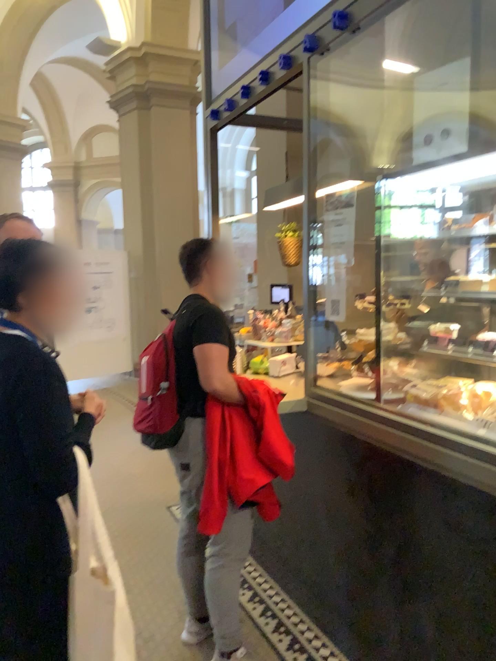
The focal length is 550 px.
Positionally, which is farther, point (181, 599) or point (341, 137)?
point (341, 137)

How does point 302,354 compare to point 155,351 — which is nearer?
point 155,351

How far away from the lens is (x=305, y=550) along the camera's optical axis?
96.5 inches

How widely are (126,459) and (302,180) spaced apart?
2.87 meters

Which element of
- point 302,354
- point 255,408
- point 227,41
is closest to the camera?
point 255,408

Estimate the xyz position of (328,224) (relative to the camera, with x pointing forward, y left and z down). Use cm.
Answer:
(225, -32, -42)

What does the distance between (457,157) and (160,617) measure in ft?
7.31

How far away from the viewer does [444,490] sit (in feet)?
5.38

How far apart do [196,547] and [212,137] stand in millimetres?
2273

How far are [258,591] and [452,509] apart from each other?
140cm

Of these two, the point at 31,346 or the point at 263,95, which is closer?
the point at 31,346

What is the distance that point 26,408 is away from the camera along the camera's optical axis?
1.27 metres

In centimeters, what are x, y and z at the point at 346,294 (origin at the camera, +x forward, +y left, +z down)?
(229, -40, -14)

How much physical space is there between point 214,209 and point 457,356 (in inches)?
64.9

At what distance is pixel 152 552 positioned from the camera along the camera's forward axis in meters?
3.04

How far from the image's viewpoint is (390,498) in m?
1.87

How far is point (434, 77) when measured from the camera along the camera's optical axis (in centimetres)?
183

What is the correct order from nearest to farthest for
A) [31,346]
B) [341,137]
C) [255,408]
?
[31,346], [255,408], [341,137]

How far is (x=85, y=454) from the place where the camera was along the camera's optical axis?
1.37 metres

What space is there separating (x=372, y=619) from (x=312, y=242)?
1465mm

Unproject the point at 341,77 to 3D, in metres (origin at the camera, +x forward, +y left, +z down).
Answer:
(3.99, -0.67, -1.82)

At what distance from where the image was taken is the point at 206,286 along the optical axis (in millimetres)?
2293

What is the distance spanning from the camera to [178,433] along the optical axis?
84.6 inches
